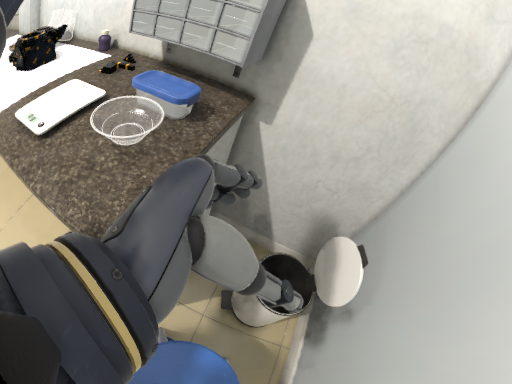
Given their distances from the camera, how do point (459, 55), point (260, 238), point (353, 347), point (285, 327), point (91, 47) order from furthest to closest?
1. point (260, 238)
2. point (285, 327)
3. point (91, 47)
4. point (353, 347)
5. point (459, 55)

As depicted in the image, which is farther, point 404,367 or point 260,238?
point 260,238

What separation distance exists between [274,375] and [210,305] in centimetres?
45.8

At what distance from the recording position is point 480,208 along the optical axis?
0.364 m

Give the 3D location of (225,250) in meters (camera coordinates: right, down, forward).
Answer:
(-0.014, 0.026, 0.099)

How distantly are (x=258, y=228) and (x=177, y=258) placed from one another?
1.086 m

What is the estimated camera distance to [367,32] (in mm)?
460

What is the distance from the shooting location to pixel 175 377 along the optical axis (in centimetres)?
39.2

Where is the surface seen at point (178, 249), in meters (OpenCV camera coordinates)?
(-0.030, 0.022, 0.082)

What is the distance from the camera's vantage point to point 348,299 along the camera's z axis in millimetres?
620

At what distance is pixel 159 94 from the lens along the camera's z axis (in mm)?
437

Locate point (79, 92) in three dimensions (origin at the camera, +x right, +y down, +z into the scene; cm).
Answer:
(-45.5, -25.6, 42.0)

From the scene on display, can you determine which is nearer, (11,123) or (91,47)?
(11,123)

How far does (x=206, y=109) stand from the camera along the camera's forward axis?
562mm

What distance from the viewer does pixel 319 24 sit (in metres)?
0.492

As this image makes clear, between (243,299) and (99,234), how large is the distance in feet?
2.232

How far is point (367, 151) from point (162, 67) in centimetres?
76.5

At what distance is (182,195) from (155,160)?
1.112 ft

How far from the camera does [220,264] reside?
99 mm

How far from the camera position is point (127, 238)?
7.5 cm

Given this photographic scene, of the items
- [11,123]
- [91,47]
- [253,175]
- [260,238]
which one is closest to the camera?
[253,175]

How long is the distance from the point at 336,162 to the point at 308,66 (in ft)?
1.140

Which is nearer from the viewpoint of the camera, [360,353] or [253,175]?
[253,175]
